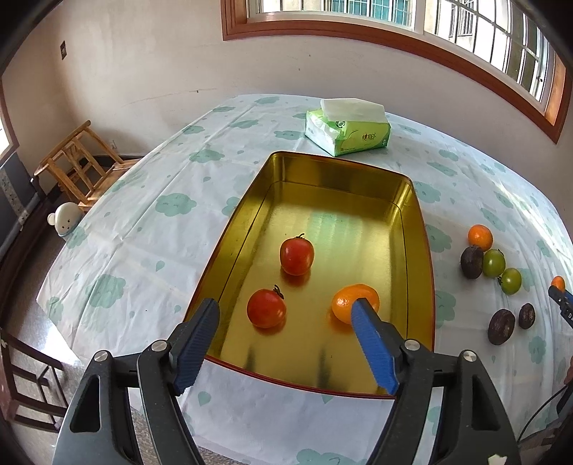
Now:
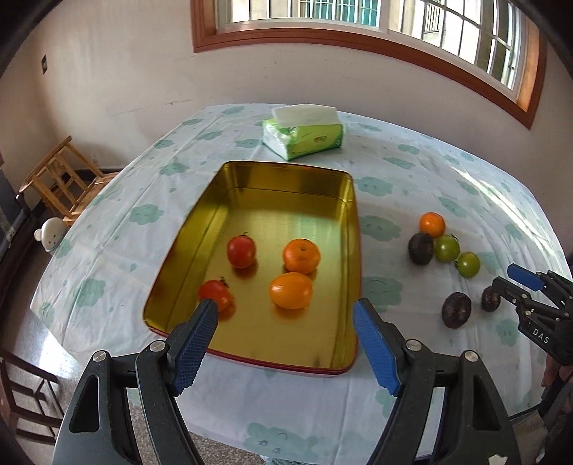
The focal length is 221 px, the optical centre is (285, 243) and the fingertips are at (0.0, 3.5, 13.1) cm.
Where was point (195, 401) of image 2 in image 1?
[237, 427]
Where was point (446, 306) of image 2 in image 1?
[493, 323]
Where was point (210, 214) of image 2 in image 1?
[255, 210]
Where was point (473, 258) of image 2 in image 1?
[516, 274]
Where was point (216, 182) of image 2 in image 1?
[262, 174]
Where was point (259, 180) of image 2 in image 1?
[308, 175]
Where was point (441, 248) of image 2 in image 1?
[488, 263]
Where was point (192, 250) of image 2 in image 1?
[235, 250]
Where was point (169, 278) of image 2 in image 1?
[211, 281]
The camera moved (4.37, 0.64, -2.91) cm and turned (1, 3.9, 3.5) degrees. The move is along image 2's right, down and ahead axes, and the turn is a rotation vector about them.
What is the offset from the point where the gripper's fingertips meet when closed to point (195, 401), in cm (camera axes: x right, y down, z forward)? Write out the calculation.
Same point in image 1: (237, 427)
Lens distortion: too large to triangulate
Estimated depth ≈ 14.9 cm
Right of the camera ≈ -8.1 cm
Down from the camera ≈ 14.2 cm
From the fingertips = (right, down, depth) - fingertips = (-8.1, 14.2, 14.9) - (0.0, 3.5, 13.1) = (-8.1, 10.7, 1.8) cm
Between the fingers? no
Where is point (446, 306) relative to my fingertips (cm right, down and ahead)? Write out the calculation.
Same point in image 1: (493, 323)
Lens distortion: too large to triangulate
Estimated depth ≈ 18.7 cm
Right of the camera ≈ 17.6 cm
Down from the camera ≈ 7.0 cm
From the fingertips = (right, down, depth) - fingertips = (17.6, 7.0, 18.7) - (0.0, 3.5, 13.1) = (17.6, 3.5, 5.6) cm
Between the fingers? no
